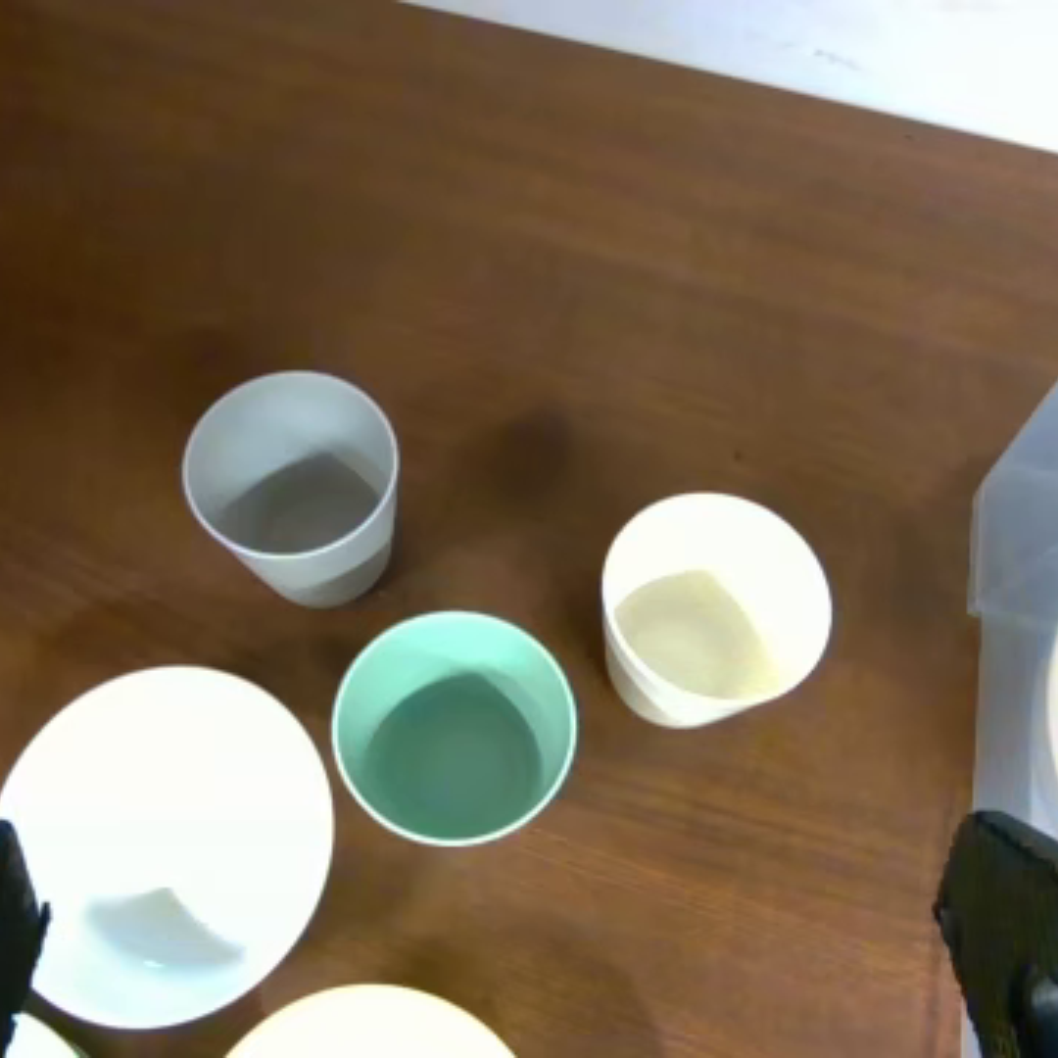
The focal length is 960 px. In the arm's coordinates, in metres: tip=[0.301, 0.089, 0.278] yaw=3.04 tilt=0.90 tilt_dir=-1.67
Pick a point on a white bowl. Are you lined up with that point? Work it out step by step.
White bowl: pixel (166, 797)
Spot straight below the gripper: (498, 950)
Gap right in the picture: about -0.132 m
Gap up in the picture: about 0.055 m
Picture right, in the arm's axes = (cos(yaw), sin(yaw)) = (cos(3.04), sin(3.04)) = (-0.995, 0.101)
Picture up, in the arm's axes = (-sin(yaw), cos(yaw)) = (-0.101, -0.995)
Move = gap right * picture right + gap up * picture up = -0.132 * (-0.995, 0.101) + 0.055 * (-0.101, -0.995) = (0.126, -0.068) m
Target = tip + move = (0.301, 0.089) + (0.126, -0.068) = (0.427, 0.021) m
Length of the move = sqrt(0.126^2 + (-0.068)^2) = 0.143 m
Lined up (within 0.02 m)? 0.143 >= 0.02, so no
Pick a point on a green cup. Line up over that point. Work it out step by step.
Green cup: pixel (454, 706)
Spot straight below the gripper: (498, 950)
Gap right in the picture: about -0.018 m
Gap up in the picture: about 0.090 m
Picture right, in the arm's axes = (cos(yaw), sin(yaw)) = (cos(3.04), sin(3.04)) = (-0.995, 0.101)
Picture up, in the arm's axes = (-sin(yaw), cos(yaw)) = (-0.101, -0.995)
Move = gap right * picture right + gap up * picture up = -0.018 * (-0.995, 0.101) + 0.090 * (-0.101, -0.995) = (0.009, -0.091) m
Target = tip + move = (0.301, 0.089) + (0.009, -0.091) = (0.310, -0.002) m
Length of the move = sqrt(0.009^2 + (-0.091)^2) = 0.091 m
Already lined up (within 0.02 m)? 0.091 >= 0.02, so no
